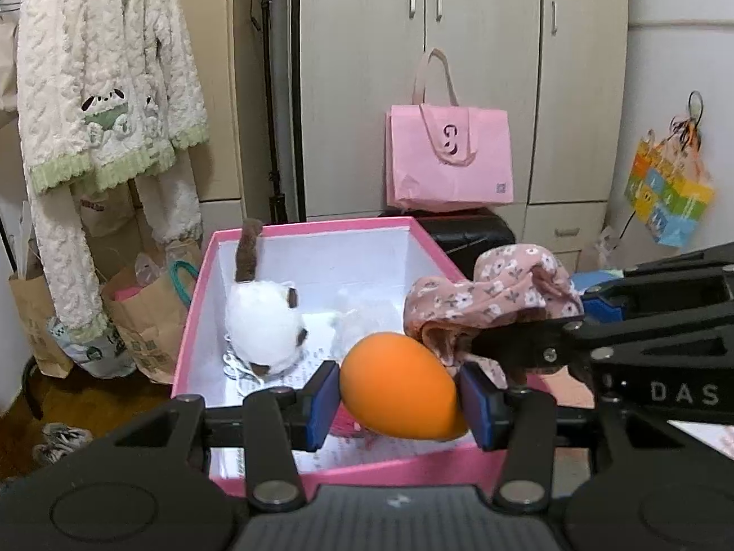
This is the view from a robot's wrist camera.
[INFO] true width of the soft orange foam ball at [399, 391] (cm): 4.1
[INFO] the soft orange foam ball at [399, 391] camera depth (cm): 13.7
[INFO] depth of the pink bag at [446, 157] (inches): 40.1
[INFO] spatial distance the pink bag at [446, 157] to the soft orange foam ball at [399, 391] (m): 0.948
